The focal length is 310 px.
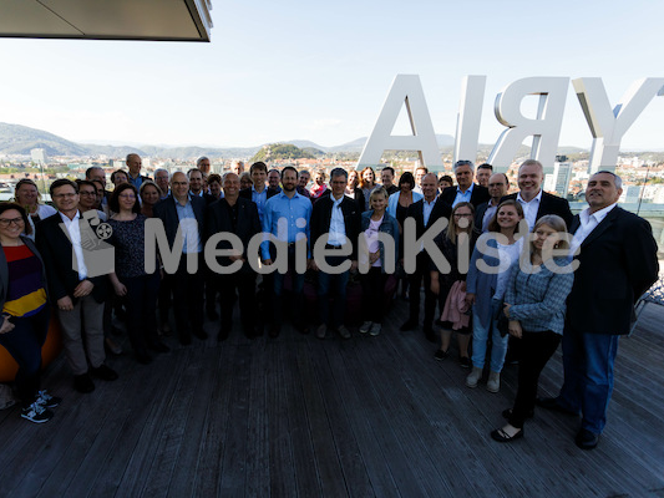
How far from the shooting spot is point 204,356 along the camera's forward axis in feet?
10.0

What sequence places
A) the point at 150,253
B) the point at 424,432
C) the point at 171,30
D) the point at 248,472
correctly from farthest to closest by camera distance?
the point at 171,30 → the point at 150,253 → the point at 424,432 → the point at 248,472

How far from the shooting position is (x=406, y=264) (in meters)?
3.56

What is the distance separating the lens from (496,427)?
231cm

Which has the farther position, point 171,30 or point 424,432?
point 171,30

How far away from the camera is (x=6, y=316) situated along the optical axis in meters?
1.98

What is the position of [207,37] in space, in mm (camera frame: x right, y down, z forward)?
(-1423, -2399, 3437)

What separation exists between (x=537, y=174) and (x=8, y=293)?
4.19 m

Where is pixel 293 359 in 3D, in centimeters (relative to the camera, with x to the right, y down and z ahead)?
(-40, 111, 308)

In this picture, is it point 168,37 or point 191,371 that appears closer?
point 191,371

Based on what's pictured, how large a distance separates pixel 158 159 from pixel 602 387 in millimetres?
6711

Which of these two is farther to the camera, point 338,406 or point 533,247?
point 338,406

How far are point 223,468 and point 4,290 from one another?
186 cm

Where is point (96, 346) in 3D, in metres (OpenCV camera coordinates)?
(-2.06, 0.85, 2.60)

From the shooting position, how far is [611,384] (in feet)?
7.04

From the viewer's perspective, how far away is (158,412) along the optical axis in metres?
2.30

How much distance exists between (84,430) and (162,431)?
554 millimetres

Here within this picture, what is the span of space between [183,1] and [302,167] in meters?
2.66

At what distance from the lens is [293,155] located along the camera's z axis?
13304 mm

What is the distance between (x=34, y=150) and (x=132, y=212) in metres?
3.06

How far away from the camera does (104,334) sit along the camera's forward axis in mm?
2842

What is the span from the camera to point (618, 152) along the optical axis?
7.52m

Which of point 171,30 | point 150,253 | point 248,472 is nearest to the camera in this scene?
point 248,472
